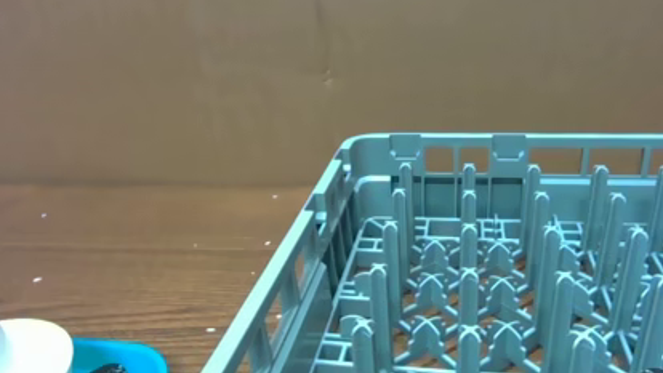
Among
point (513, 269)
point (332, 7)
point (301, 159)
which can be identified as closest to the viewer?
point (513, 269)

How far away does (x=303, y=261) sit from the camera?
13.62 inches

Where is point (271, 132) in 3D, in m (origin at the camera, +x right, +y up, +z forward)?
(-0.071, 0.066, 0.647)

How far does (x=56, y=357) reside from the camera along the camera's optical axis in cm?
31.5

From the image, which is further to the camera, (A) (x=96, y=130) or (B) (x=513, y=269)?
(A) (x=96, y=130)

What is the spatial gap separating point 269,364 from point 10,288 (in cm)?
34.6

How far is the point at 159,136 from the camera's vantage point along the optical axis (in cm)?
68.2

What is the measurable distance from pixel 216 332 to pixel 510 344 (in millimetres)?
222

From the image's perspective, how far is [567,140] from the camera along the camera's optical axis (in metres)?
0.452

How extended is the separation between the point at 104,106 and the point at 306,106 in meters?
0.259

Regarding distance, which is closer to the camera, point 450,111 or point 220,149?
point 450,111

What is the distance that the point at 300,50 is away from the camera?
0.598 m

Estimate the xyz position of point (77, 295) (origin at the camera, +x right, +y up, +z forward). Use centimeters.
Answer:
(-22.4, -9.7, 47.9)

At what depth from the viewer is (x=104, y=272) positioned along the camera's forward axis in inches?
20.10

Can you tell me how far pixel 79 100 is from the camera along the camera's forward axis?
0.684 meters

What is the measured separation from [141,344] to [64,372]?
73 millimetres

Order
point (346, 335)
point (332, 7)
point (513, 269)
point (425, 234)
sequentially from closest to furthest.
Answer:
point (346, 335)
point (513, 269)
point (425, 234)
point (332, 7)

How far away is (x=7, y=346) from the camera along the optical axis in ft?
1.035

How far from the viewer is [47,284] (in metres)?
0.502

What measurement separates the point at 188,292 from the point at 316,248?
162 millimetres

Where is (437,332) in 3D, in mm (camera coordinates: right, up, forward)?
(72, -99, 343)

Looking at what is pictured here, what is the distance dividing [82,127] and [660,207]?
667mm

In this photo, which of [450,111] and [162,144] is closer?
[450,111]
